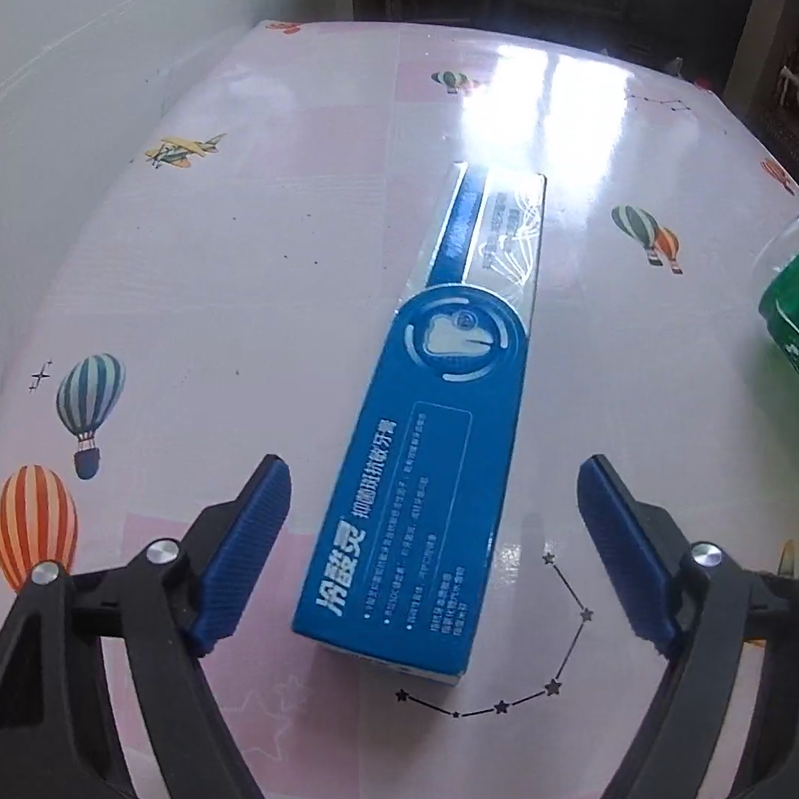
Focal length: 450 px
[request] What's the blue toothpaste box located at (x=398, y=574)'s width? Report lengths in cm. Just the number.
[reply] 4.4
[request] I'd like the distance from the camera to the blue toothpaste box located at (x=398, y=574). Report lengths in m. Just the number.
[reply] 0.102
